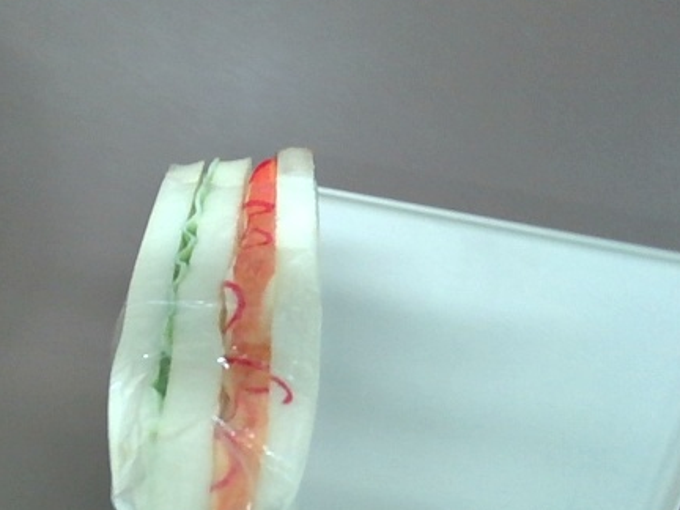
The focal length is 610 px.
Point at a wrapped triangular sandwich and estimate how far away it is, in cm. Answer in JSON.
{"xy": [219, 378], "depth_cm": 13.5}
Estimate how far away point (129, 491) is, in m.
0.125
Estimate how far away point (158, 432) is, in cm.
12.8
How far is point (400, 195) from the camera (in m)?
0.382
